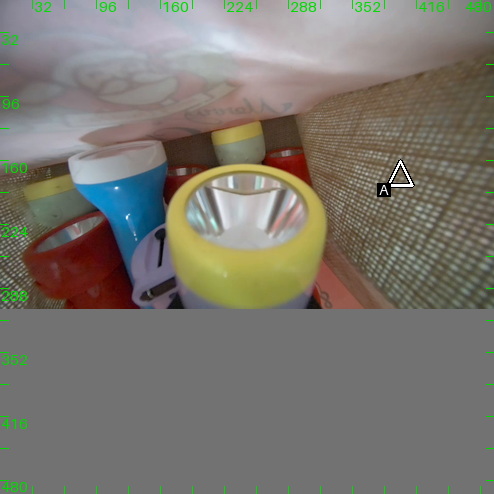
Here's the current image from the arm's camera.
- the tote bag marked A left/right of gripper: right
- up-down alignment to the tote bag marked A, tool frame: up 5.4 centimetres
